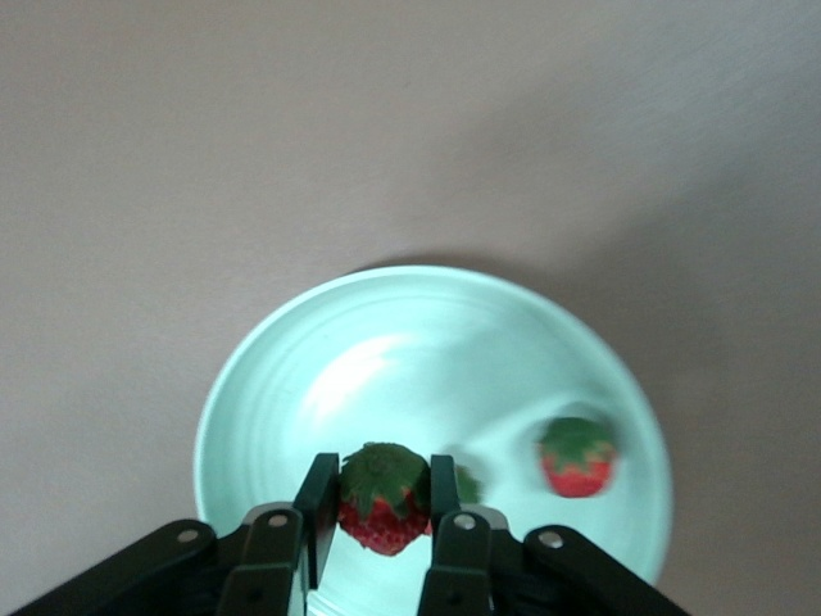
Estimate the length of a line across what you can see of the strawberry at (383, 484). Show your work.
Actual size: about 3.3 cm
Endpoints: (383, 443), (383, 555)
Size in pixels = 555 - 443 = 112 px
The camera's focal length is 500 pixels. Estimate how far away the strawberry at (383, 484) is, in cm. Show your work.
Depth = focal length * actual size / size in pixels = 500 * 3.3 / 112 = 14.7 cm
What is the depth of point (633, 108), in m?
0.197
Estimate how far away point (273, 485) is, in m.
0.233
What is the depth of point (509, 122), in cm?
20.4
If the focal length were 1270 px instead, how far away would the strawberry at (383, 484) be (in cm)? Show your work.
Depth = focal length * actual size / size in pixels = 1270 * 3.3 / 112 = 37.4 cm
